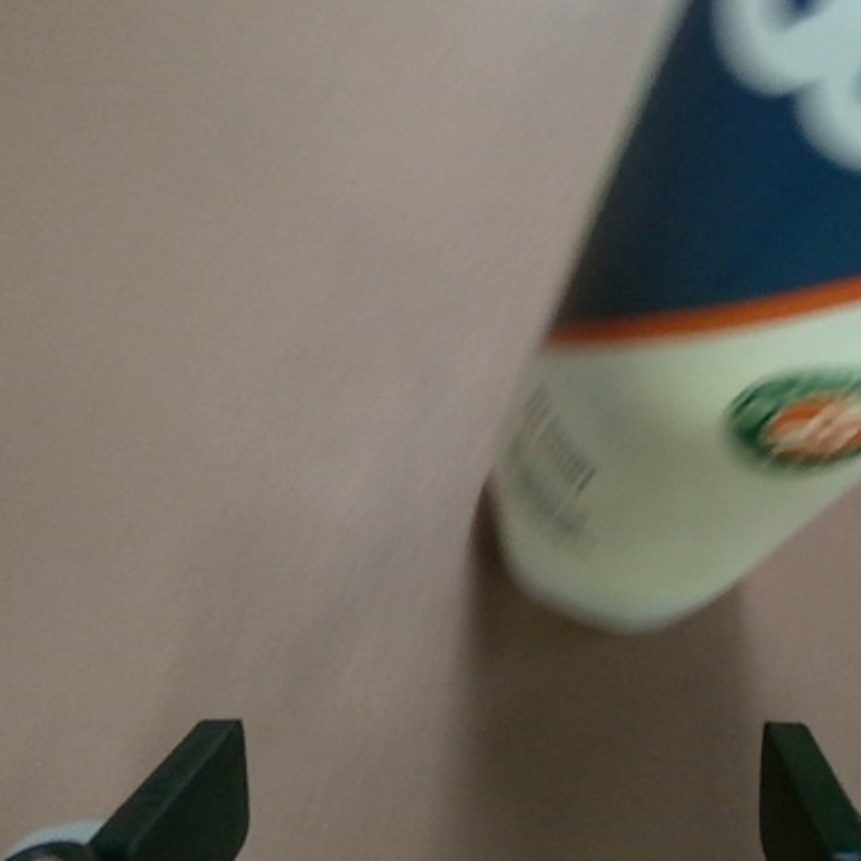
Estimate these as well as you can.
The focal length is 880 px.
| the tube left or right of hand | right |
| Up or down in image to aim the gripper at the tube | up |
